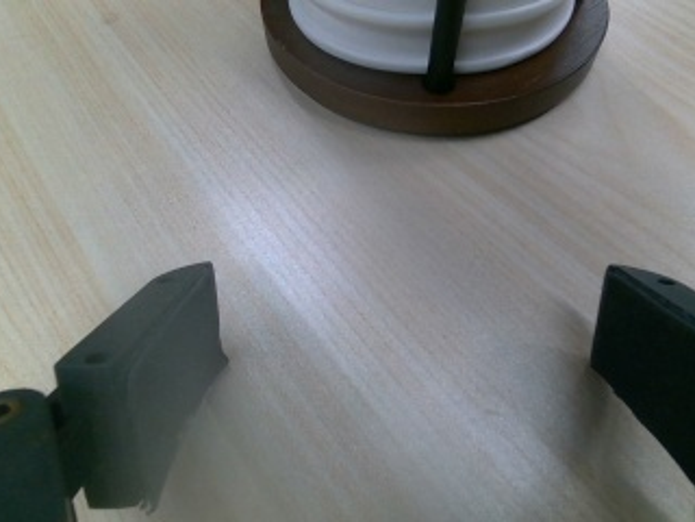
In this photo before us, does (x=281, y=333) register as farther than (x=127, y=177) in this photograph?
No

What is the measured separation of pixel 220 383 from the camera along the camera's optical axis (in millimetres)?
102

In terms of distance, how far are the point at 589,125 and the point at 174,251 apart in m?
0.120

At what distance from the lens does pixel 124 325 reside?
2.67 inches

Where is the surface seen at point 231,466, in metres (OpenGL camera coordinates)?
(-0.023, -0.041, -0.094)

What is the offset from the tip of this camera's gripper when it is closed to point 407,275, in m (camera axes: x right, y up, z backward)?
(0.002, 0.003, -0.001)

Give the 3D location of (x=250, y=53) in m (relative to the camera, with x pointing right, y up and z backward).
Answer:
(-0.031, 0.067, -0.154)

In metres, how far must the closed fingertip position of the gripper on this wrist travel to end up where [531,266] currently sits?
0.032

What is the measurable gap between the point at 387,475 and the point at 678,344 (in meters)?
0.056

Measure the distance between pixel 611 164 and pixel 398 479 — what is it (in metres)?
0.100

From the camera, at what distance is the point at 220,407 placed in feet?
0.328

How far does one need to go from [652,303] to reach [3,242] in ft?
0.473

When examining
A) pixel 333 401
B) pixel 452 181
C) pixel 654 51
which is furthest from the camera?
pixel 654 51

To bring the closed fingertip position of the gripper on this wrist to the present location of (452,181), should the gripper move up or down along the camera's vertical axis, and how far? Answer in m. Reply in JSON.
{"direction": "up", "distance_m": 0.028}

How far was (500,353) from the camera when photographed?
0.339 ft

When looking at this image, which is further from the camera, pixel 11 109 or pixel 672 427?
pixel 11 109

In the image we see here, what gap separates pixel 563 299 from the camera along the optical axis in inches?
4.29

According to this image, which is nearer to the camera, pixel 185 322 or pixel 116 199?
pixel 185 322

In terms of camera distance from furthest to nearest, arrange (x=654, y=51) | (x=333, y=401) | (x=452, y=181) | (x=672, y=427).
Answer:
(x=654, y=51), (x=452, y=181), (x=333, y=401), (x=672, y=427)

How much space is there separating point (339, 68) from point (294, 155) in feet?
0.091

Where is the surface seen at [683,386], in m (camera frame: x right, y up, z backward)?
(0.049, -0.018, -0.066)

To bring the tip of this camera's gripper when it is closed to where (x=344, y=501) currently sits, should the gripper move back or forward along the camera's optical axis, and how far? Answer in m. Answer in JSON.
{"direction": "back", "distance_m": 0.022}

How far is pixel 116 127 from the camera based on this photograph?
0.140 m

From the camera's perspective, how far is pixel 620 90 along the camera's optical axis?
0.141 m

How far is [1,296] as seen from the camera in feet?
0.375

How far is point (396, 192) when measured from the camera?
0.125 meters

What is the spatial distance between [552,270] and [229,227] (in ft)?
0.266
